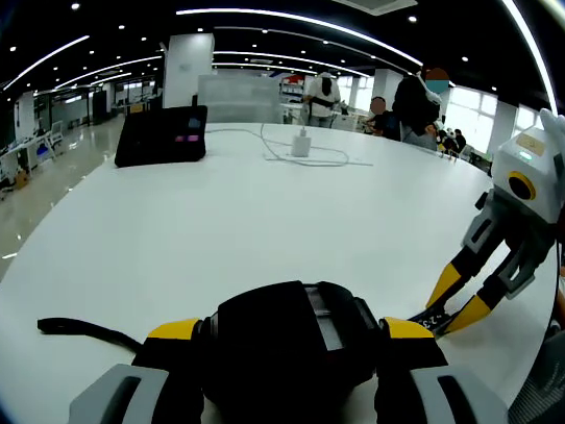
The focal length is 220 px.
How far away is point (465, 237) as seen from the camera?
0.153m

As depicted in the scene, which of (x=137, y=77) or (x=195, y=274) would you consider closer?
(x=195, y=274)

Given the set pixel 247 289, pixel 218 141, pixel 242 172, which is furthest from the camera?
pixel 218 141

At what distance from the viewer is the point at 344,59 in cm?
517.5

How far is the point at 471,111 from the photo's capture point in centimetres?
370.3

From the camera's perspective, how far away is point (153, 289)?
0.168 m

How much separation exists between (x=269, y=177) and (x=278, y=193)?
6.6cm

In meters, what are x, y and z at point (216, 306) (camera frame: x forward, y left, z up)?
(0.165, 0.056, -0.078)

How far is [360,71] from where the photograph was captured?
518.1 centimetres

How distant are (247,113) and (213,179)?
840 mm

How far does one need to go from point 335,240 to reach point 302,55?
661.8 cm

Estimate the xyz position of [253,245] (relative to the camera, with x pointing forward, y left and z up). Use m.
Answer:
(0.239, 0.032, -0.036)

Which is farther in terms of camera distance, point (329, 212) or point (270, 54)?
point (270, 54)

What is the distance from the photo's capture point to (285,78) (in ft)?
16.965

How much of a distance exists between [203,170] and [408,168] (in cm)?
61.9

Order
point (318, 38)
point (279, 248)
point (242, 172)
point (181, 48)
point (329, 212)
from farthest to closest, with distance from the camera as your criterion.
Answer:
point (318, 38) → point (181, 48) → point (242, 172) → point (329, 212) → point (279, 248)

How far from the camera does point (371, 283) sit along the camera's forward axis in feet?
0.659

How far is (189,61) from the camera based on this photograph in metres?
3.634

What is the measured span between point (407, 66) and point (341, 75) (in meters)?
1.921

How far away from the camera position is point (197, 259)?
0.209 meters

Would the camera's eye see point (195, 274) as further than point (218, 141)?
No

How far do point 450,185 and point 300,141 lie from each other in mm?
519

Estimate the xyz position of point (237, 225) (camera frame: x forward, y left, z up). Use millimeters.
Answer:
(267, 56, -16)
